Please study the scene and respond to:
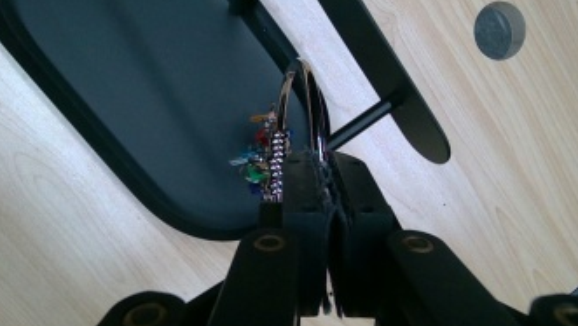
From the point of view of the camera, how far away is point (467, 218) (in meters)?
0.344

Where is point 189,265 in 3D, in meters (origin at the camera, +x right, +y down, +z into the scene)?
(-0.081, 0.084, 0.306)

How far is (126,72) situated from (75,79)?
37 mm

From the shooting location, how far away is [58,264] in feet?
0.956

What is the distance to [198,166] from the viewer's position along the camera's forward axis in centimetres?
29.9

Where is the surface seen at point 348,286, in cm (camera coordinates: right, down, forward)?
(1.3, 2.7, 8.2)

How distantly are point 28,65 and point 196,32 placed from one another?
0.123 m

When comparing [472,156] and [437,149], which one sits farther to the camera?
[472,156]

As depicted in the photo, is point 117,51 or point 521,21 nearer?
point 117,51

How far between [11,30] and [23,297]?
200mm

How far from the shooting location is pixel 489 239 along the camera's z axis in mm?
350

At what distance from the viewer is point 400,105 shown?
123mm

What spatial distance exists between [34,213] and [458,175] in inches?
13.85

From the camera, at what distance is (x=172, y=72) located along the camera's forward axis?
0.952 feet

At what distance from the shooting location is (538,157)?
35.2 centimetres

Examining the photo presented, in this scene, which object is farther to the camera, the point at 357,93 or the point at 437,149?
the point at 357,93

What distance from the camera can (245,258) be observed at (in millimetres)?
70
